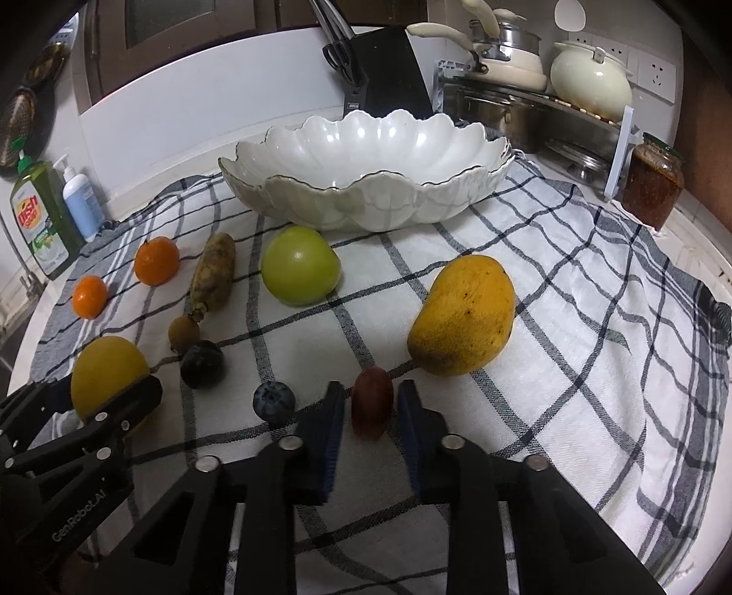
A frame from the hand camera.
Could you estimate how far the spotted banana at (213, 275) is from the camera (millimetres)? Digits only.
170
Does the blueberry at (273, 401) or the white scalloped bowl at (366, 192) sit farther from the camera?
white scalloped bowl
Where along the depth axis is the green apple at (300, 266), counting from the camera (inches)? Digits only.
5.9
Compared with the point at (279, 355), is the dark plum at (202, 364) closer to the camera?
Yes.
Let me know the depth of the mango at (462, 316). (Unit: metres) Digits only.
0.127
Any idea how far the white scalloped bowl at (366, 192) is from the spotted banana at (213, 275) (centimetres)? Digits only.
11.5
